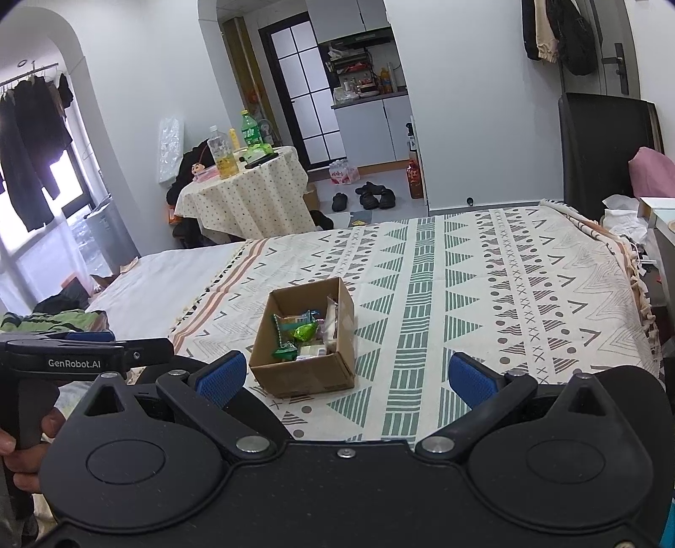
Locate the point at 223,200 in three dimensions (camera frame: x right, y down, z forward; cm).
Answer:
(-48.8, -30.8, 116.8)

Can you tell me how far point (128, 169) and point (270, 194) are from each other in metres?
1.088

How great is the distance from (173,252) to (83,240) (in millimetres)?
1794

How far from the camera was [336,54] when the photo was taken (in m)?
2.651

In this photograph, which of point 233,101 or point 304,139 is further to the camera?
point 304,139

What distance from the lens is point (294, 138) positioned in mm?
3395

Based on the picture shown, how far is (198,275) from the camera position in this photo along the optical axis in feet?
3.369

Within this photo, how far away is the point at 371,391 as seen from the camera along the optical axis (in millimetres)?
476

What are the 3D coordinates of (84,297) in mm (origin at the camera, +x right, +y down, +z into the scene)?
(-2264, 177, 2029)

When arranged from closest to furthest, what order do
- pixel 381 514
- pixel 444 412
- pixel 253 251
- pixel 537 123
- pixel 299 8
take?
pixel 381 514, pixel 444 412, pixel 253 251, pixel 537 123, pixel 299 8

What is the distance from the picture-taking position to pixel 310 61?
281.6 cm

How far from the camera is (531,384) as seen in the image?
0.254 feet

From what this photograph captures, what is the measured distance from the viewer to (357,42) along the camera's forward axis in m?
2.447

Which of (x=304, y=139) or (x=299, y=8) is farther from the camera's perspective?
(x=304, y=139)

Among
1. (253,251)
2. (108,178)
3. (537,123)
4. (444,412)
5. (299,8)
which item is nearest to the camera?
(444,412)

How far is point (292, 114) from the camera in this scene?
3.229 m

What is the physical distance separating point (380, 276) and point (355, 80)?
2.829m

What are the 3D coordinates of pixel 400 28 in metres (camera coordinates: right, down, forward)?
(0.293, -1.333, 1.281)

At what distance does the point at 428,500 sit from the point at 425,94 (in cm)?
184.6

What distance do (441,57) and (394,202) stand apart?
1.075 metres

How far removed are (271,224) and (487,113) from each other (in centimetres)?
129.7

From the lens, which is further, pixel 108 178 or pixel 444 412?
pixel 108 178

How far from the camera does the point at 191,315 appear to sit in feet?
2.696
